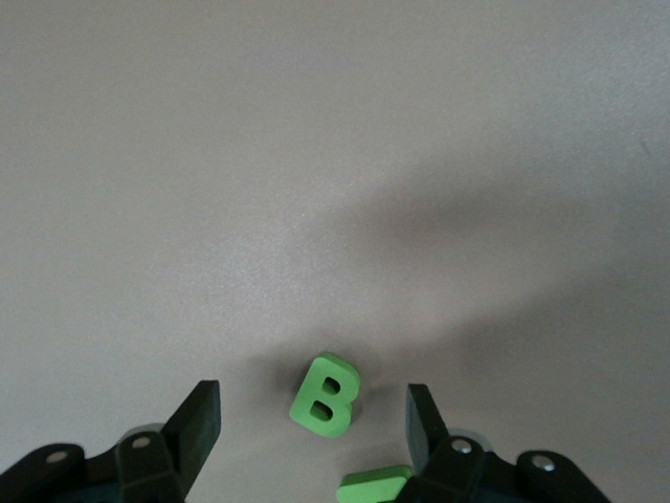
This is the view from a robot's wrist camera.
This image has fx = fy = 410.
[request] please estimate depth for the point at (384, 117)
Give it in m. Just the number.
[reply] 0.164
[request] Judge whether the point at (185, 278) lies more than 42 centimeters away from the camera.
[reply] No
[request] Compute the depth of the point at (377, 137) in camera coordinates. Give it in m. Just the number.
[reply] 0.165
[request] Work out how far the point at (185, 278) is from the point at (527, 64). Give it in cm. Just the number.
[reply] 16.7
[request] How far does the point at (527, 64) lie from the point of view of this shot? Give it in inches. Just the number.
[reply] 6.0
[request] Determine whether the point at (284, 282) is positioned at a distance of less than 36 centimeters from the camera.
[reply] Yes
